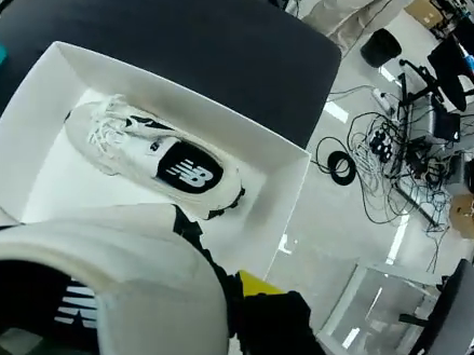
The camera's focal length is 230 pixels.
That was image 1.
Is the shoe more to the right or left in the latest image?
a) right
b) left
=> b
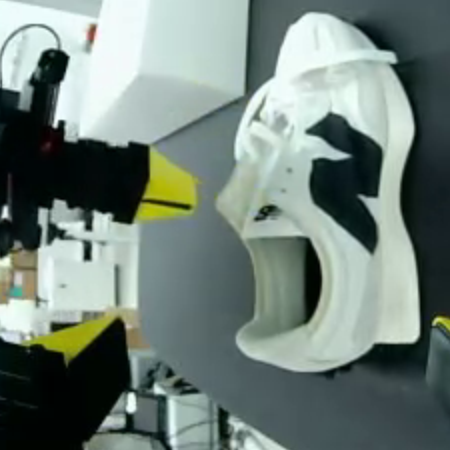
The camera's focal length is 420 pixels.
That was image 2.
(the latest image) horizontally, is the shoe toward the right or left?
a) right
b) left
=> a
